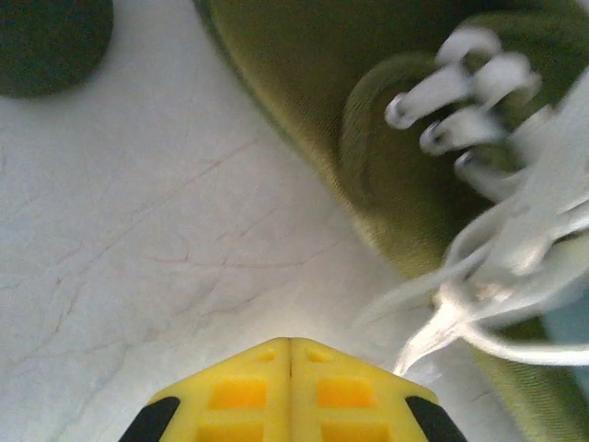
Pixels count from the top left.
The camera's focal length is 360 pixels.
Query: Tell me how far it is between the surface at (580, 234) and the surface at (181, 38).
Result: 14.4 cm.
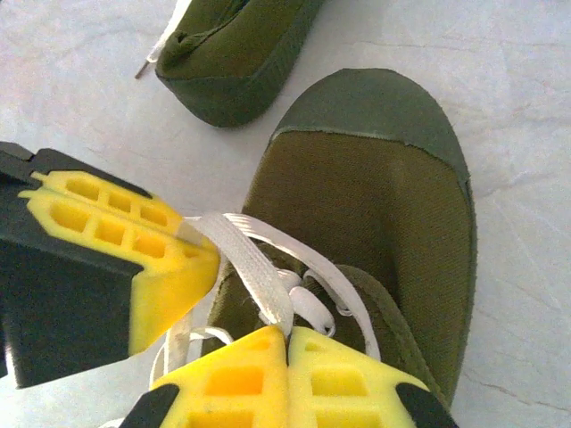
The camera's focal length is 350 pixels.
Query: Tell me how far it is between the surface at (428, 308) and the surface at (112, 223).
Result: 10.9 cm.
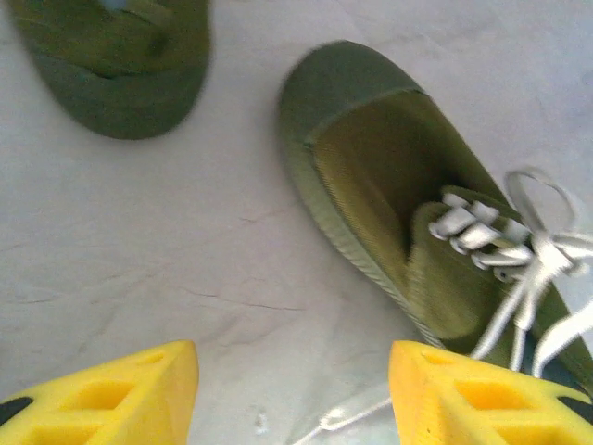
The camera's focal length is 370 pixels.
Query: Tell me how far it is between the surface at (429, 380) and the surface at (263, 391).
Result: 11.3 cm.
